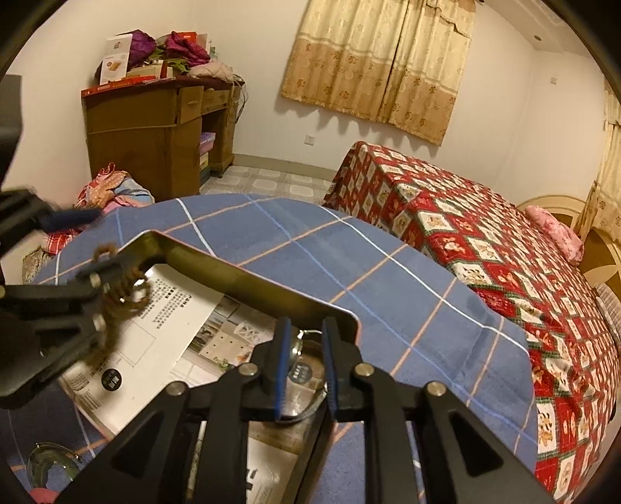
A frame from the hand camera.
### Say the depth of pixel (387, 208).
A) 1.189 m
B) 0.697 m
B) 0.697 m

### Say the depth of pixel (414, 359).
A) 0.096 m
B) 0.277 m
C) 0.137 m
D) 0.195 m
D) 0.195 m

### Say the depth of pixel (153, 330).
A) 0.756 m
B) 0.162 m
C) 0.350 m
B) 0.162 m

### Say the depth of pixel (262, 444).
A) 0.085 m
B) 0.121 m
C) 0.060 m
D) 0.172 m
B) 0.121 m

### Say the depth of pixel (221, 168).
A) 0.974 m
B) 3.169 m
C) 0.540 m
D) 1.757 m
D) 1.757 m

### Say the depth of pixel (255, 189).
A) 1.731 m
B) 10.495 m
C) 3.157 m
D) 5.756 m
A) 1.731 m

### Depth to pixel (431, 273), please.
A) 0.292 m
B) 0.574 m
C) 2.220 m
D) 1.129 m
A) 0.292 m

